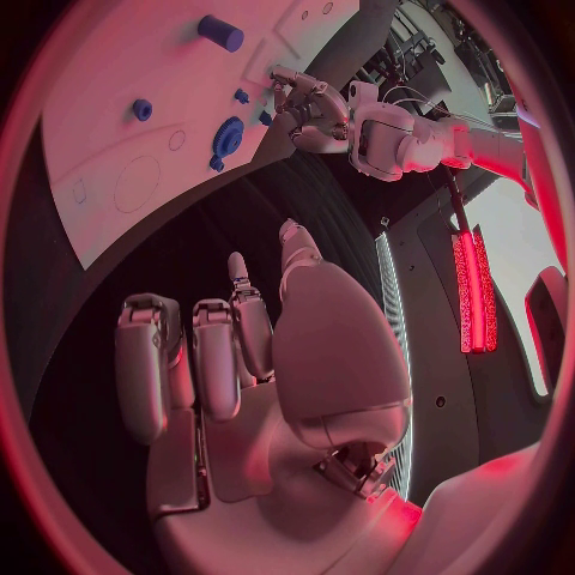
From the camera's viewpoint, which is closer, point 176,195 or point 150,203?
point 150,203

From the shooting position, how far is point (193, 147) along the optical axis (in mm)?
169

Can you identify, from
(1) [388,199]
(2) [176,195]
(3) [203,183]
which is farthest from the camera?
(1) [388,199]

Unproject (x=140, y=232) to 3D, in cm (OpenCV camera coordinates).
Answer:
(-22.2, -6.8, 18.9)

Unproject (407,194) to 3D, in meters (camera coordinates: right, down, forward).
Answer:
(2.210, -1.311, 2.174)

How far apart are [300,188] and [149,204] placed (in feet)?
4.107

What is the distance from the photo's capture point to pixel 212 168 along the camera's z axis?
23.2 centimetres

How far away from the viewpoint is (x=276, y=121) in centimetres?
32.2

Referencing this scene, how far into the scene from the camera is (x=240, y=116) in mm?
200

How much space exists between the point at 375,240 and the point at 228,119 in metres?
3.167

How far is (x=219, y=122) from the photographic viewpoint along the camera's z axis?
6.88 inches

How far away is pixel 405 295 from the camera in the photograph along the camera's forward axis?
5.390 feet

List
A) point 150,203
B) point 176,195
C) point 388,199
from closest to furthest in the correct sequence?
point 150,203 < point 176,195 < point 388,199

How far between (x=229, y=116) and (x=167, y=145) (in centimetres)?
10.5

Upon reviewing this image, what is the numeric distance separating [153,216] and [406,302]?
2182 millimetres

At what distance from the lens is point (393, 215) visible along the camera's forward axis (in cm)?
242.8

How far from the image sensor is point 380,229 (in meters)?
2.610

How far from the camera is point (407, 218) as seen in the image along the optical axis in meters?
2.253

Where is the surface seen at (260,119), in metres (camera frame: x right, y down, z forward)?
(-0.043, -0.259, 0.245)

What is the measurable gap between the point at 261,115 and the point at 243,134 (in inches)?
1.82

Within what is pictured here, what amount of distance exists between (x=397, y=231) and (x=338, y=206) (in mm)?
1411
